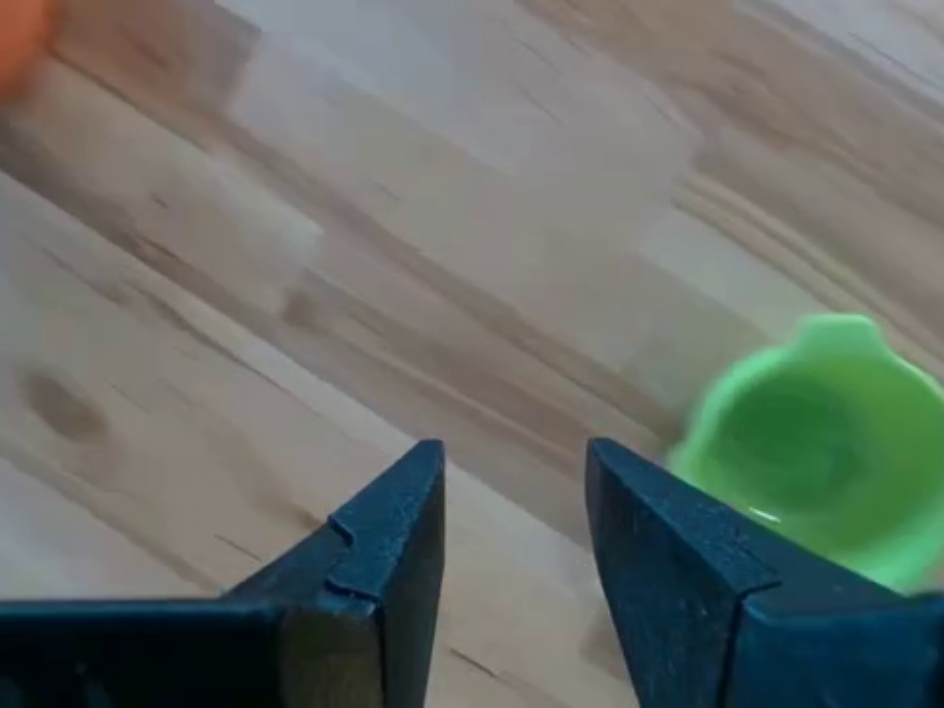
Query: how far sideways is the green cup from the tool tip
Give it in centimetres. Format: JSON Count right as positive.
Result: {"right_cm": 9.7}
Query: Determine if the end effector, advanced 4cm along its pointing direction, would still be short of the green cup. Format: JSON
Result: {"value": true}
